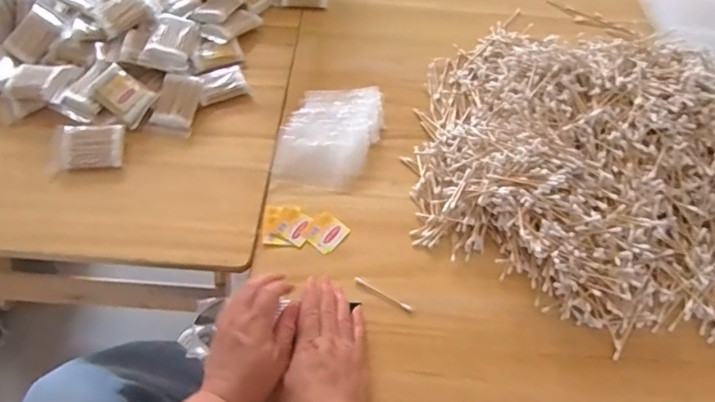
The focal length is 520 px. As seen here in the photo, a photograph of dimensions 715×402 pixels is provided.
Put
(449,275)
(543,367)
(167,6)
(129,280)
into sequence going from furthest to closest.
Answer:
(129,280), (167,6), (449,275), (543,367)

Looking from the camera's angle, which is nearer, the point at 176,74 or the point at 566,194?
the point at 566,194

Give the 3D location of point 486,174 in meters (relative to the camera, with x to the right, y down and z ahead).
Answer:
(0.155, -0.032, 0.628)

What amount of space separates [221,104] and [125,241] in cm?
23.1

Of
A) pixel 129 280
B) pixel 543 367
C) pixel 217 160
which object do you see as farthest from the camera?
pixel 129 280

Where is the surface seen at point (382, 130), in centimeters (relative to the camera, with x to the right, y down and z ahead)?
(3.4, -9.7, 71.8)

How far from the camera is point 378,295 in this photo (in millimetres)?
603

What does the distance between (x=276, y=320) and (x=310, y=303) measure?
49 mm

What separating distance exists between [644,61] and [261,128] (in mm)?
524

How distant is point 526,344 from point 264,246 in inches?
12.51

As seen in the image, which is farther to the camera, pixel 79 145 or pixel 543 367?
pixel 79 145

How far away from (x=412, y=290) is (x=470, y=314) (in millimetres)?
71

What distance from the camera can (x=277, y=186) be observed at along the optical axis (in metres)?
0.676

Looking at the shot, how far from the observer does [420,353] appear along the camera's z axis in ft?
1.846

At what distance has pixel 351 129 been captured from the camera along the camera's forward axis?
2.311ft

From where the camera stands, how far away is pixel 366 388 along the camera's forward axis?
0.537 m

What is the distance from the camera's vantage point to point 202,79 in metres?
0.739

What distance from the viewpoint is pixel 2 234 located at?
2.118ft

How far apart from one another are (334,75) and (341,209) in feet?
0.783

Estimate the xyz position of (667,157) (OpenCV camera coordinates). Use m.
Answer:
(0.372, -0.052, 0.627)

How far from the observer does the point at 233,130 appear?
71.8cm

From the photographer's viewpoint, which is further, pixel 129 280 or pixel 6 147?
pixel 129 280

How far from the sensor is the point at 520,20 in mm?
865
